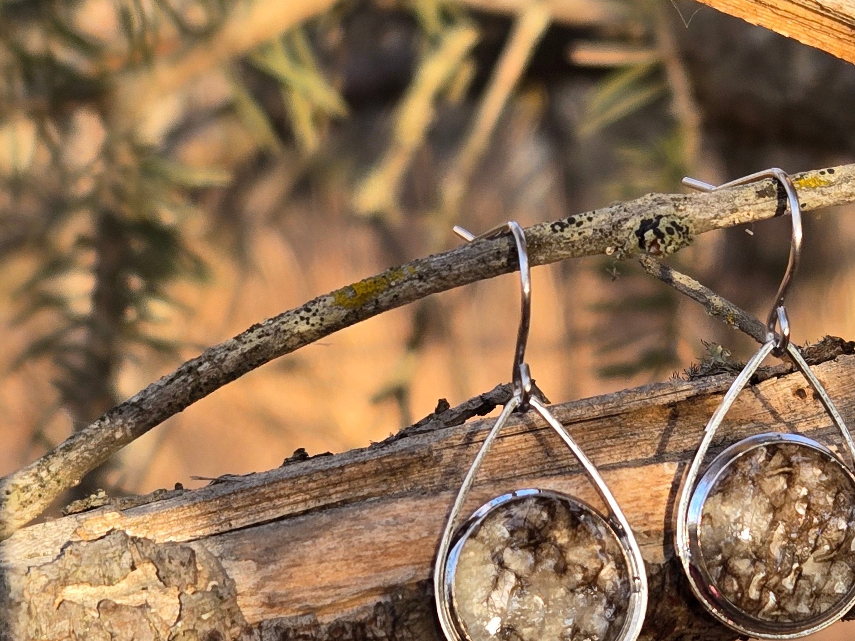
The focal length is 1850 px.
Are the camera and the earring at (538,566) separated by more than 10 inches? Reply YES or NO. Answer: NO.
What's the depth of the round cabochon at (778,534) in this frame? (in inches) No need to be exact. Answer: 6 inches.
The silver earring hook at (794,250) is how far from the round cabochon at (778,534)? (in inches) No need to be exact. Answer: 1 inch.
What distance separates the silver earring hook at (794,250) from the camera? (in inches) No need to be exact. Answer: 6 inches.
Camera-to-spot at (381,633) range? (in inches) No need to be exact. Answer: 6 inches.
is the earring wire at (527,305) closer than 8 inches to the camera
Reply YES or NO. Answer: YES.
